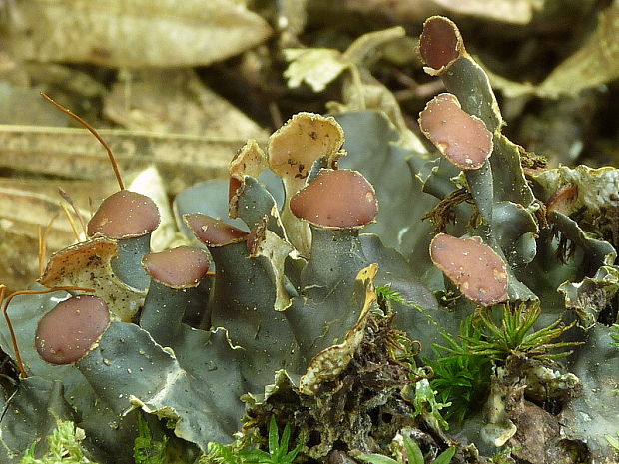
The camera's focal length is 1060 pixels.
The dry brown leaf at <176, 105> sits 14.5 centimetres from the camera.
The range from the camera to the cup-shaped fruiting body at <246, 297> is 9.0 centimetres.
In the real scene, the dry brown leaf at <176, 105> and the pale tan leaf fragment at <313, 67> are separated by 2.3 centimetres, point to point.
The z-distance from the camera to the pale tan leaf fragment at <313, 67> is 13.3 centimetres.
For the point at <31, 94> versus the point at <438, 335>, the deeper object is the point at <31, 94>.
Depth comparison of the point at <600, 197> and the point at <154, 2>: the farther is the point at <154, 2>.
